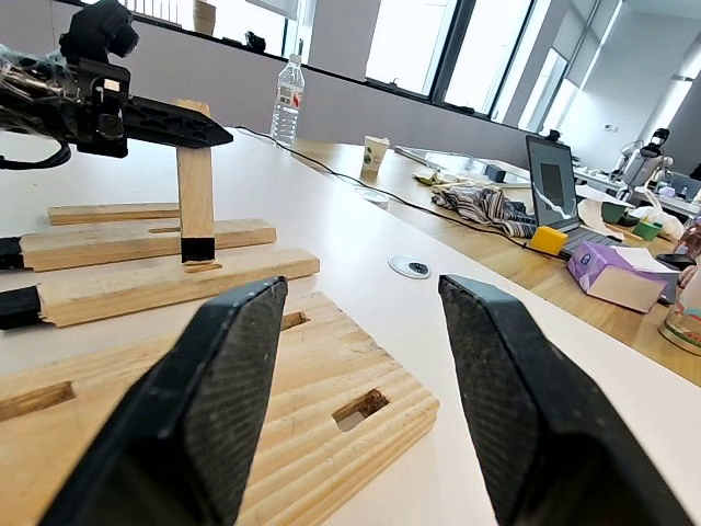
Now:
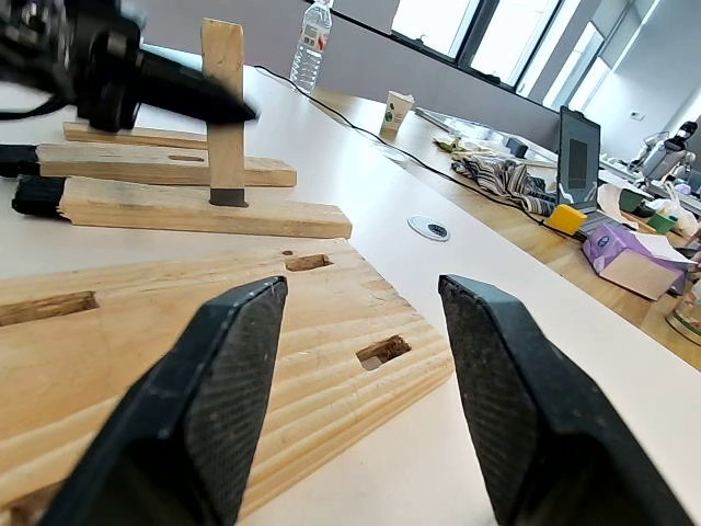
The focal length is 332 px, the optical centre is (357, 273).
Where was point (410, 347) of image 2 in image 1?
[388, 400]
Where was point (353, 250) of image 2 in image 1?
[330, 302]
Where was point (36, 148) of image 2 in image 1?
[20, 239]
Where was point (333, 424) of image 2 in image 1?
[308, 496]
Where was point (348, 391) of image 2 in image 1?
[324, 458]
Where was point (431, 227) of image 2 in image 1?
[411, 265]
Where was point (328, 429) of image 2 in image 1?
[303, 502]
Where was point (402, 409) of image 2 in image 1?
[385, 466]
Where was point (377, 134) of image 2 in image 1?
[357, 177]
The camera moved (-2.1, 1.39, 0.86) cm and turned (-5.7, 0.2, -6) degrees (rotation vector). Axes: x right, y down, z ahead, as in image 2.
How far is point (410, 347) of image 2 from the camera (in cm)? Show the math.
In image 1: (388, 400)
Lens distortion: small
With the camera's turn undone = (388, 400) rotated by (5.7, -0.2, 6) degrees = (375, 366)
Parallax in x = 375 - 410 = -35 px
Pixels from centre = 375 - 357 = 18 px
Depth = (focal length · move right - pixels from centre · move ahead) / parallax = (332 · (-2.1) - 18 · 0.86) / (-35) = (-697.2 - 15.48) / (-35) = -712.68 / (-35) = 20.4 cm
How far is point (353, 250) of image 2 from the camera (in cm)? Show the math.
In image 1: (330, 302)
Lens distortion: small
With the camera's turn undone = (330, 302) rotated by (5.7, -0.2, 6) degrees = (328, 266)
Parallax in x = 328 - 353 = -25 px
Pixels from centre = 328 - 357 = -29 px
Depth = (focal length · move right - pixels from centre · move ahead) / parallax = (332 · (-2.1) - (-29) · 0.86) / (-25) = (-697.2 - (-24.94)) / (-25) = -672.26 / (-25) = 26.9 cm
